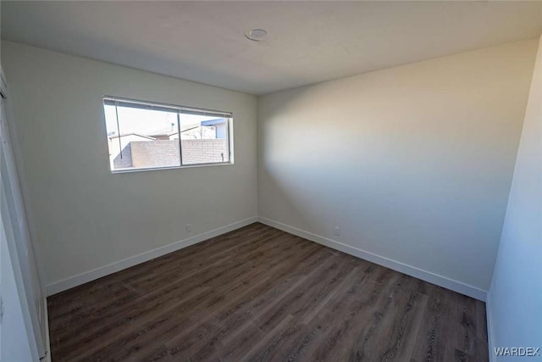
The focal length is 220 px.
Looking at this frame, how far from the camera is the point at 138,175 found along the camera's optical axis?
2770 millimetres

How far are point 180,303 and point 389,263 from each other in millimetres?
2465

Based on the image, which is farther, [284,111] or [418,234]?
[284,111]

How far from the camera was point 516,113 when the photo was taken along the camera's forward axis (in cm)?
193

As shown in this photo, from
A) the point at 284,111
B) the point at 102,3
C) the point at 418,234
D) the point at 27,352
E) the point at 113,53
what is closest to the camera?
the point at 27,352

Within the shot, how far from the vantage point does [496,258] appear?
82.3 inches

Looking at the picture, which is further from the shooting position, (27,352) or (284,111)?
(284,111)

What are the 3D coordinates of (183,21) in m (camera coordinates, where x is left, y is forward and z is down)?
(0.63, 1.60, -1.14)

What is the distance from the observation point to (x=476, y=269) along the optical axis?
87.8 inches

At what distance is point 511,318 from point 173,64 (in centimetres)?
352

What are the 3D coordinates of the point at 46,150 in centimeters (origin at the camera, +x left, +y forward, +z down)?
(216, 214, -29)

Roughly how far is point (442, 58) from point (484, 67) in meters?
0.35

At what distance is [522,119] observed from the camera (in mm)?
1912

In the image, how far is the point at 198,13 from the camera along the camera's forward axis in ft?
4.92

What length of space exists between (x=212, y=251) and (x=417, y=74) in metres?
3.34

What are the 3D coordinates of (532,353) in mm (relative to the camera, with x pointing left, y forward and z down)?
(-1231, 1051, 814)

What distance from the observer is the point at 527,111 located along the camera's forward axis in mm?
1852

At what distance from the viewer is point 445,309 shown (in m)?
2.11

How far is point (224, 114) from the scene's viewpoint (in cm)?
365

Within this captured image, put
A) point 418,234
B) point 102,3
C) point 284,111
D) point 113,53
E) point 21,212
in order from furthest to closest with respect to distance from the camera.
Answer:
point 284,111
point 418,234
point 113,53
point 21,212
point 102,3

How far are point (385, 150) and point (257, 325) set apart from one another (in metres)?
2.34

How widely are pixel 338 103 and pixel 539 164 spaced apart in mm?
2068

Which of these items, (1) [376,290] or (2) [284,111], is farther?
(2) [284,111]
